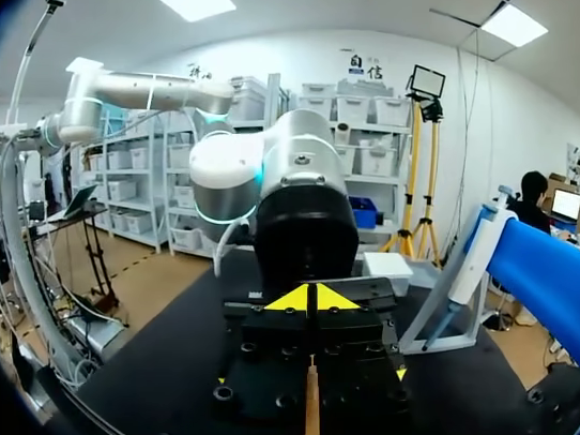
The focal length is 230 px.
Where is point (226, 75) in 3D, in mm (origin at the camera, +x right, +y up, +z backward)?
(-805, 1659, -2233)

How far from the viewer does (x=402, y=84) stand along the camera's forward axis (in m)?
1.854

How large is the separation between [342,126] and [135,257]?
255.6 centimetres

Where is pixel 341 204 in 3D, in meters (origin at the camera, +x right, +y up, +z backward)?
(0.031, 0.008, -0.133)

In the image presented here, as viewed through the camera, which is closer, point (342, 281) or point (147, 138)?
point (342, 281)

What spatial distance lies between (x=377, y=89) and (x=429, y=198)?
1.240m

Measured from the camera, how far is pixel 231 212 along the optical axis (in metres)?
0.301

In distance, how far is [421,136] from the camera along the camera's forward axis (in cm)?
192.0

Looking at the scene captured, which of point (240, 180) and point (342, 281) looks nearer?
point (342, 281)

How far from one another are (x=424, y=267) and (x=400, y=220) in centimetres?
164.4

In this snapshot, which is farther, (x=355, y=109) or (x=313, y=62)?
(x=313, y=62)

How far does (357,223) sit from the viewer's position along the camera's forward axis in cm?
171.3

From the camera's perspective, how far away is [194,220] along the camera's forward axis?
2.494 m

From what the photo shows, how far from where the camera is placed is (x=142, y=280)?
176.7cm

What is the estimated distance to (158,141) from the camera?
2.394 meters

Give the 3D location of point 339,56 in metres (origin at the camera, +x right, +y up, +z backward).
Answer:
(0.491, 1.718, -1.925)

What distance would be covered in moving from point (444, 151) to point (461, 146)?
0.813 ft

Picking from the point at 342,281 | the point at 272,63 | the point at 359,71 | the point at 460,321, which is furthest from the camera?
the point at 272,63

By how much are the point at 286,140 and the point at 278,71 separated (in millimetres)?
2378

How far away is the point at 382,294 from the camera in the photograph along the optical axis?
149 mm

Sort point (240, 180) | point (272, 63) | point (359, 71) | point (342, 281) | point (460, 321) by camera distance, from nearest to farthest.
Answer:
1. point (342, 281)
2. point (240, 180)
3. point (460, 321)
4. point (359, 71)
5. point (272, 63)

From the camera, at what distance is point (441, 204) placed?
2.044 m

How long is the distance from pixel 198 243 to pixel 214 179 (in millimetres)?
2183
